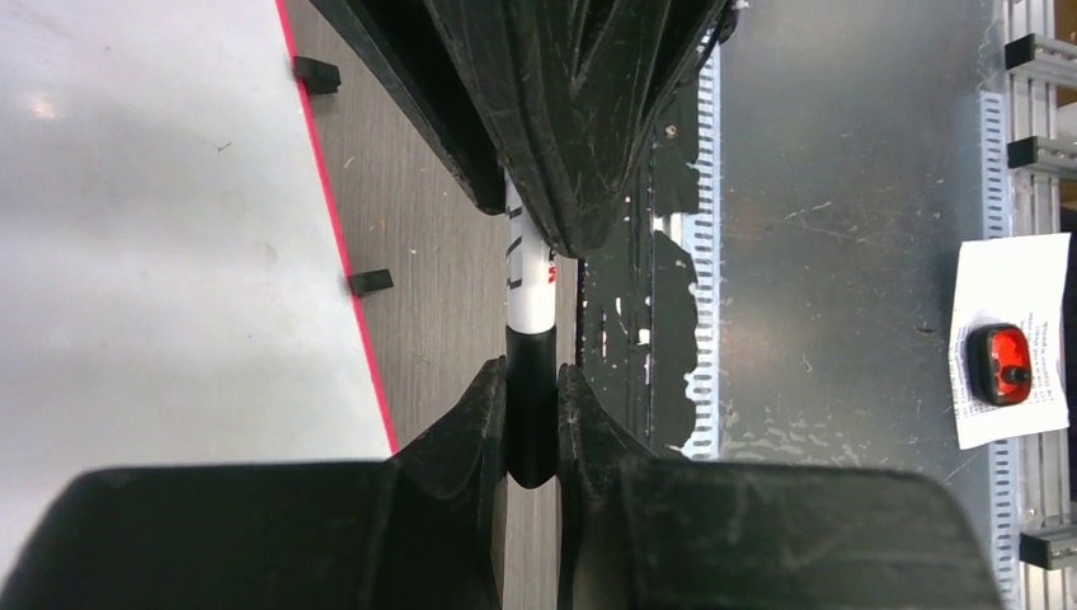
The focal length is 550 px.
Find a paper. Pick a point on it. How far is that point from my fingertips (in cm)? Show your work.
Where the fingertips would meet: pixel (528, 374), depth ≈ 14.9 cm
Paper: pixel (1011, 270), depth ≈ 58.5 cm
Forward = object depth - fingertip depth = 58.5 - 14.9 = 43.6 cm
Right of the fingertips ≈ 51.4 cm
Down from the fingertips ≈ -6.0 cm
Total distance = √(forward² + right² + down²) = √(43.6² + 51.4² + (-6.0)²) = 67.7 cm
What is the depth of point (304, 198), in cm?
33.8
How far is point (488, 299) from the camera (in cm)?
41.5
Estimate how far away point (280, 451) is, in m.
0.288
